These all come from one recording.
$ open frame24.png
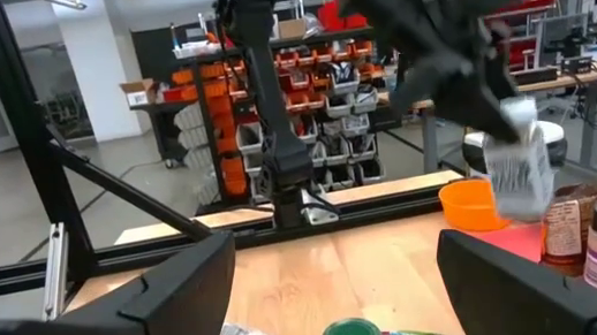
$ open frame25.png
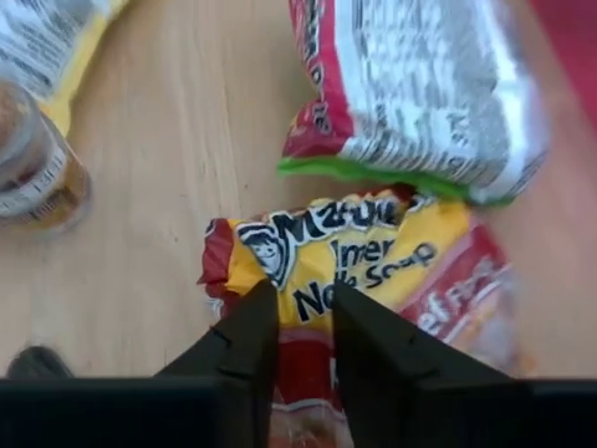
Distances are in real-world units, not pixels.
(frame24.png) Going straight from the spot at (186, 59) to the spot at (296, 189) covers 2.26 metres.
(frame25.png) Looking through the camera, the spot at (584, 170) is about 0.19 metres away.
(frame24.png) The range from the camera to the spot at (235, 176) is 2.81 metres.
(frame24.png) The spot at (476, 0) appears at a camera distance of 0.31 metres.
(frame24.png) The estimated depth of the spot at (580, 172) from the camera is 2.66 metres.
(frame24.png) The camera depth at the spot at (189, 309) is 0.07 metres.
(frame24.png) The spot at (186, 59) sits 2.61 metres from the camera.
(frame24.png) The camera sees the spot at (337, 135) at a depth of 2.38 metres.
